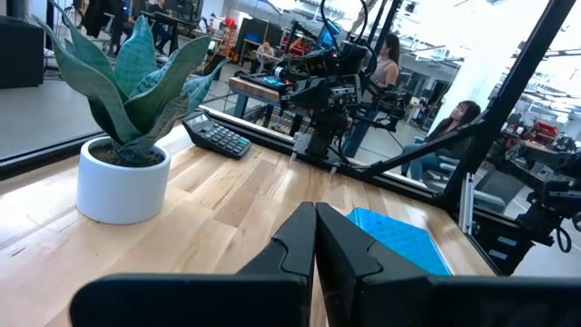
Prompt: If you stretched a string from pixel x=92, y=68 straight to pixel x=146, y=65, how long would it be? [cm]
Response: ~11.3 cm

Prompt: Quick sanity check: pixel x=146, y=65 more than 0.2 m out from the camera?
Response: Yes

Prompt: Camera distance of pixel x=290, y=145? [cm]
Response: ~81.4 cm

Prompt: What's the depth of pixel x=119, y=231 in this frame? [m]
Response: ~0.326 m

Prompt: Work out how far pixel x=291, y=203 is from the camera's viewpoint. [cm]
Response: ~51.8 cm

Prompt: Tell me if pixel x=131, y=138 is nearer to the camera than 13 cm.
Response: No

